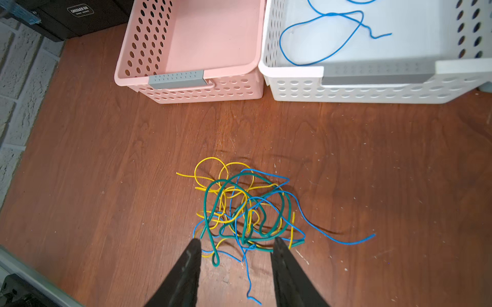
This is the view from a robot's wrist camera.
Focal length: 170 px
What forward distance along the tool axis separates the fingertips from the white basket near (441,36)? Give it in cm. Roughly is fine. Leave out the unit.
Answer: 18
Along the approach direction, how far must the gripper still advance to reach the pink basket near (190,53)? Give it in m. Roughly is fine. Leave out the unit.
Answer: 0.29
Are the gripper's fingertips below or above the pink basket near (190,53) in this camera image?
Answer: below
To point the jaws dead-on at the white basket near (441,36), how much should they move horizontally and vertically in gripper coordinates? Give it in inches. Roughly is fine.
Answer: 10 right, then 4 up
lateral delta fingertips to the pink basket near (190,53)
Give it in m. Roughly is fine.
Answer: 0.09 left
